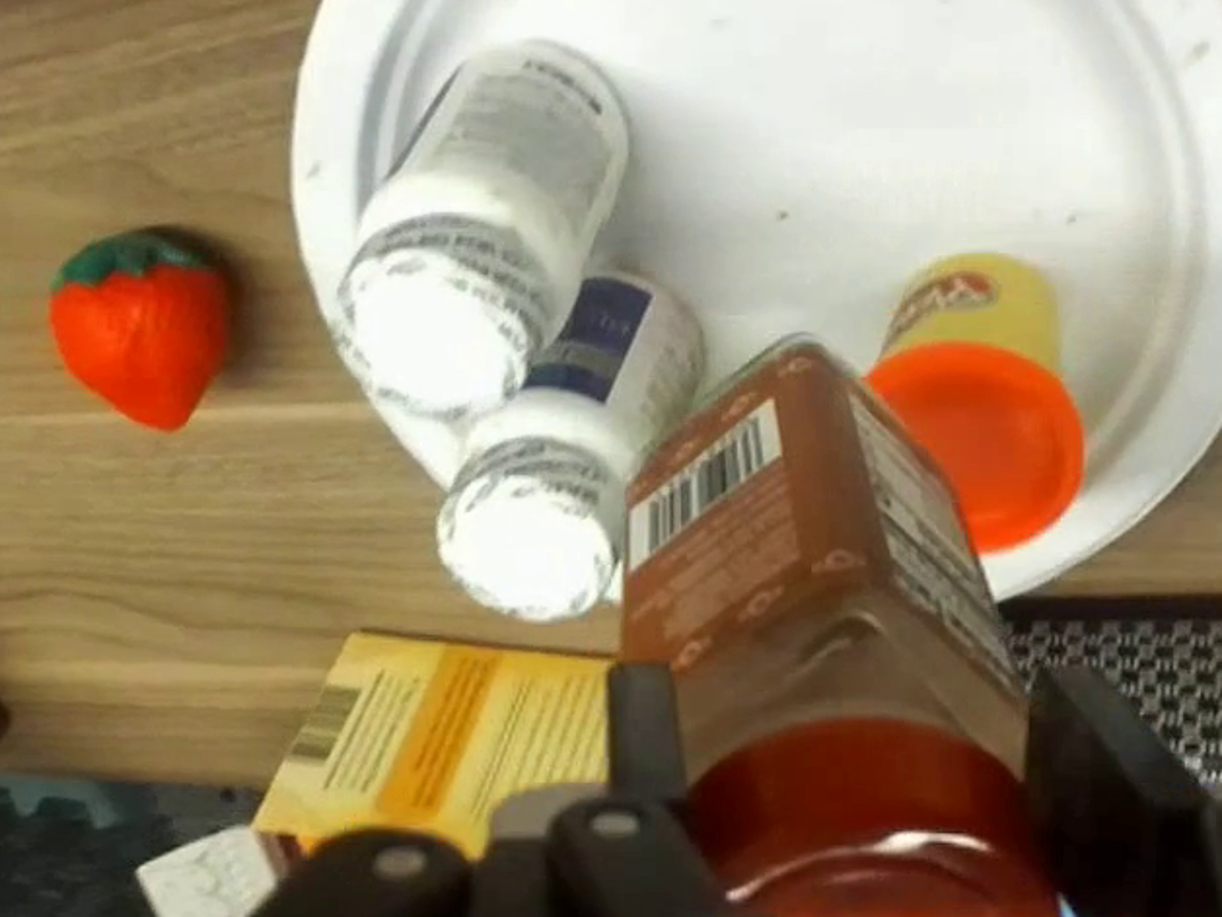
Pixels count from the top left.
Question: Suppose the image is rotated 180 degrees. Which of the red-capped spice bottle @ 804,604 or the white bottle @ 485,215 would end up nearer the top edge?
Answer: the red-capped spice bottle

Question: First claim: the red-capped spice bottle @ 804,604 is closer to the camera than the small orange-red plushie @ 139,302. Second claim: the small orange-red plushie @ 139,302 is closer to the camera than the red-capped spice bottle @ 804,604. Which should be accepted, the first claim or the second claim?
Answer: the first claim

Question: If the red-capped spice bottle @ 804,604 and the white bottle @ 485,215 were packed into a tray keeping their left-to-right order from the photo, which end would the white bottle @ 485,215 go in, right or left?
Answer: left

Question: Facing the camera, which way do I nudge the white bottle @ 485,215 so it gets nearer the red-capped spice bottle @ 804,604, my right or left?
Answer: left

